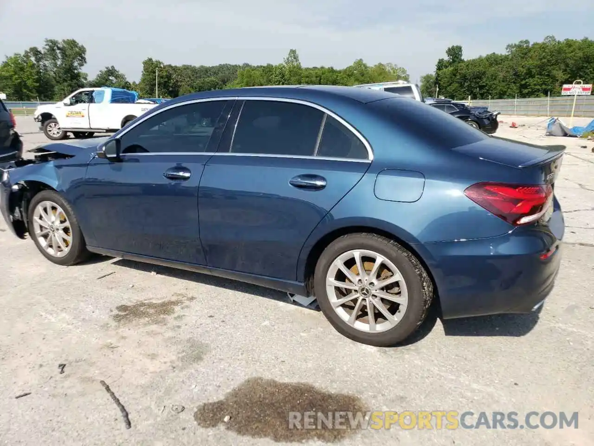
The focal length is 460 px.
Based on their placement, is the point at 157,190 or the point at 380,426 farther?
the point at 157,190

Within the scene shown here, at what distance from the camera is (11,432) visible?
7.45 ft

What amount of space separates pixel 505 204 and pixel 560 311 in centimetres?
145

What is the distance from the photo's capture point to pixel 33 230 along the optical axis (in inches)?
179

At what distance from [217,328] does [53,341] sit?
1091 mm

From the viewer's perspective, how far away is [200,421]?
235cm

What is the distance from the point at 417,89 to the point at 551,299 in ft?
43.3

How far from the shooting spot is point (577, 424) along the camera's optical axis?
2.29m

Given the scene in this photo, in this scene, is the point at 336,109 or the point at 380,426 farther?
the point at 336,109

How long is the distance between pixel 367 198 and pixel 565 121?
3561 centimetres

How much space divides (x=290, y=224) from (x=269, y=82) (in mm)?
76008

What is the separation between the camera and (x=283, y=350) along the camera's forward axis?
9.80 feet

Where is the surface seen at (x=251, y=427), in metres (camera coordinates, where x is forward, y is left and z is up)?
(2.31, 0.23, -1.02)

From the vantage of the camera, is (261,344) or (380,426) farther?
(261,344)

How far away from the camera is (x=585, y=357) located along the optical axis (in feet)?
9.39

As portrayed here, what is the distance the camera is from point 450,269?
2.66m

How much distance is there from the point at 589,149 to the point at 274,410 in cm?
1589

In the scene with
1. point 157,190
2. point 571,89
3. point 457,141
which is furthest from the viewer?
point 571,89

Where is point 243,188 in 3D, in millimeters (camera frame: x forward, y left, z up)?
(3225, 371, 241)

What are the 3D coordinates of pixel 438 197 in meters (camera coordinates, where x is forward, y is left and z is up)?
(2.64, -0.81, 0.15)

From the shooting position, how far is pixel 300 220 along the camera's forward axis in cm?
304

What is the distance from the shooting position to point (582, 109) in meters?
37.4

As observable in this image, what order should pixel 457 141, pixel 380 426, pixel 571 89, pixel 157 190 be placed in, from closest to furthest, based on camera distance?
1. pixel 380 426
2. pixel 457 141
3. pixel 157 190
4. pixel 571 89
